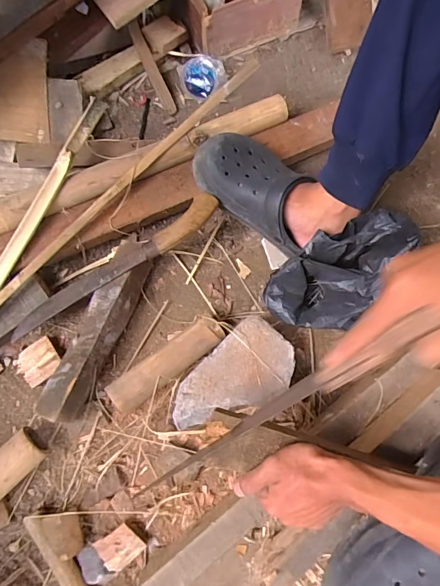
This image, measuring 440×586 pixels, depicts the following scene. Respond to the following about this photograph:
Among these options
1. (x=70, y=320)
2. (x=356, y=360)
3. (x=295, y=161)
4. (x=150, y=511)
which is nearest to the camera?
(x=356, y=360)

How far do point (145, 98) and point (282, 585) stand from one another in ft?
2.589

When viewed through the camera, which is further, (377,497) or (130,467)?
(130,467)

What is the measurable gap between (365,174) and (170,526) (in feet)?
1.780

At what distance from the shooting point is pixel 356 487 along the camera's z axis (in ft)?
1.192

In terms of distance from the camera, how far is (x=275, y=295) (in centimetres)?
57.9

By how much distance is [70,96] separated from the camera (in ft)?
2.205

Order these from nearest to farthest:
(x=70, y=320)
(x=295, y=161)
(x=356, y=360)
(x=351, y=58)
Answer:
(x=356, y=360), (x=70, y=320), (x=295, y=161), (x=351, y=58)

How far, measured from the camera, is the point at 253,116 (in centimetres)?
63.8

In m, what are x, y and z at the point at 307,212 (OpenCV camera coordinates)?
(0.123, -0.114, 0.556)

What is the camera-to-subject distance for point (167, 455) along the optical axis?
1.845 ft

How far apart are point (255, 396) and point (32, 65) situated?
635 millimetres

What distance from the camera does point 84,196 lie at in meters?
0.604

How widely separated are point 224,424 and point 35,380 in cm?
32.0

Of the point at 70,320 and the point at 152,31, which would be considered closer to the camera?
the point at 70,320

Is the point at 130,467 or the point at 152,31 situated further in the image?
the point at 152,31

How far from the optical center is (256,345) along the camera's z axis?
0.552m

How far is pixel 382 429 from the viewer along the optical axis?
51.4 centimetres

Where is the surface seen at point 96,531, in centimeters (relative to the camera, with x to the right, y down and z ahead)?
(-17.5, 33.8, 55.9)

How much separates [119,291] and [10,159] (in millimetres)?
339

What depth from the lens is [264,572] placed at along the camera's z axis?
0.477 meters

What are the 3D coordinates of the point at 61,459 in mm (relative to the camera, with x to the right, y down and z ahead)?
(-233, 244, 580)

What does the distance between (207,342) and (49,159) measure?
0.377 metres
